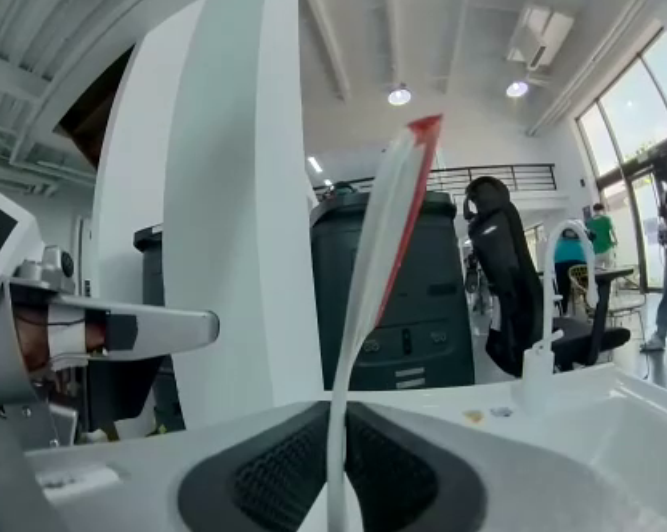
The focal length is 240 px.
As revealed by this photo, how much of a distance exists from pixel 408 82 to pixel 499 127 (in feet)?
8.38

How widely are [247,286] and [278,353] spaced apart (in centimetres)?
11.5

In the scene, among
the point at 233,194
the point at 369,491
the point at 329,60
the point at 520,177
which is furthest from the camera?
the point at 520,177

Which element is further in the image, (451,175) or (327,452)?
(451,175)

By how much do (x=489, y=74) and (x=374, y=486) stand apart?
23.116ft

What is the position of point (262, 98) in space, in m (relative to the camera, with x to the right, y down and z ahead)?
(-0.126, -0.296, 0.376)

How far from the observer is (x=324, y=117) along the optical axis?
220.62 inches

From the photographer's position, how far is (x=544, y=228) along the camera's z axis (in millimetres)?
5106

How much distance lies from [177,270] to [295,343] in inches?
9.71

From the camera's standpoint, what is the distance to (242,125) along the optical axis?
1.183 feet

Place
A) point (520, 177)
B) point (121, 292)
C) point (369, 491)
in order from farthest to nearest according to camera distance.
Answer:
point (520, 177), point (121, 292), point (369, 491)

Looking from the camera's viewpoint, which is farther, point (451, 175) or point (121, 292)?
point (451, 175)

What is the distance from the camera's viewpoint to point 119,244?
34.61 inches

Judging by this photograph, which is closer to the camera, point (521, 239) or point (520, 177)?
point (521, 239)

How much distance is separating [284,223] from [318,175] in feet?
21.34

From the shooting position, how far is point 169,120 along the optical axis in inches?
45.31

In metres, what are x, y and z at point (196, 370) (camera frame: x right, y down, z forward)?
(-0.233, 0.175, 0.359)

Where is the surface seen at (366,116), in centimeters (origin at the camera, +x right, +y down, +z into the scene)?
(79.2, -371.3, 548.2)

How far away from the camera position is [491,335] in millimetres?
961

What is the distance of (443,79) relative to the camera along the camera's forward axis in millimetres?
4658

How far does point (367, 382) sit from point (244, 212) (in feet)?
2.06

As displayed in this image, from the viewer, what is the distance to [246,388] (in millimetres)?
335

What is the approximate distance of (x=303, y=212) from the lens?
544mm
